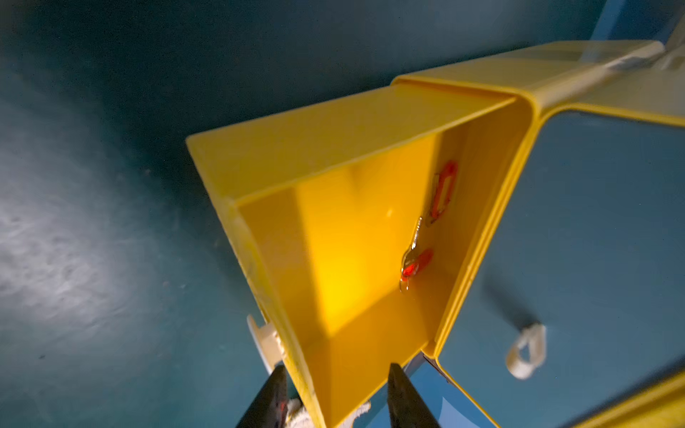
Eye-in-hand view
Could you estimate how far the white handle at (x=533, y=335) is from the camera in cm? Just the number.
11

